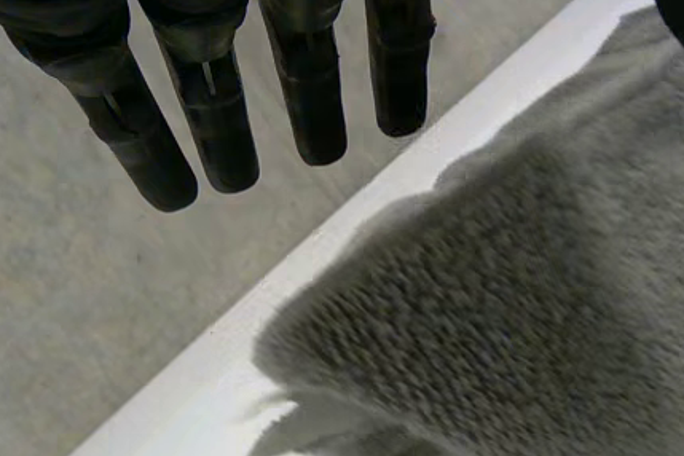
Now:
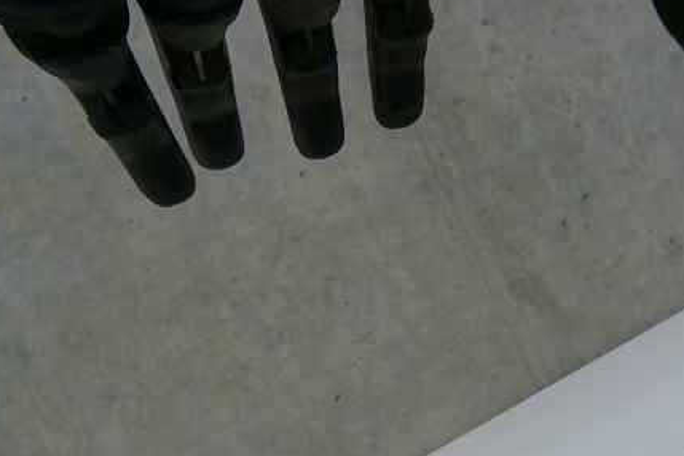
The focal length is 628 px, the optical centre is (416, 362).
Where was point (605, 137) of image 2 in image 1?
out of view
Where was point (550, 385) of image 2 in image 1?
[347, 199]
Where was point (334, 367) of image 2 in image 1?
[124, 228]
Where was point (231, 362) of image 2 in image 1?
[11, 247]
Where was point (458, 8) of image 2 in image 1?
out of view
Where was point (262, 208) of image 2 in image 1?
out of view
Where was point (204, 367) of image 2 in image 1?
out of view
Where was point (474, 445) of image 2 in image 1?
[283, 273]
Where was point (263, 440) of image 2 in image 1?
[75, 317]
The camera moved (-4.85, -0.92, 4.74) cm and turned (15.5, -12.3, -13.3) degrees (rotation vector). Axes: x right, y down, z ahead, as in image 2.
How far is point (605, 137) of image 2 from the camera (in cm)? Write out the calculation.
Match in image 1: out of view, so can't triangulate
Depth by eye ≈ 69.3 cm
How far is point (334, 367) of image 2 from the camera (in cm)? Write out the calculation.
Match in image 1: (124, 228)
Lens distortion: small
Without the rotation = (124, 228) rotated by (-15.5, 12.3, 13.3) degrees = (296, 360)
Parallax in x = 296 − 334 = -38 px
Pixels from centre = 296 − 416 = -120 px
Depth = (focal length × move right − pixels from centre × move ahead) / parallax = (628 × (-4.85) − (-120) × 4.74) / (-38) = (-3045.8 − (-568.8)) / (-38) = -2477 / (-38) = 65.2 cm
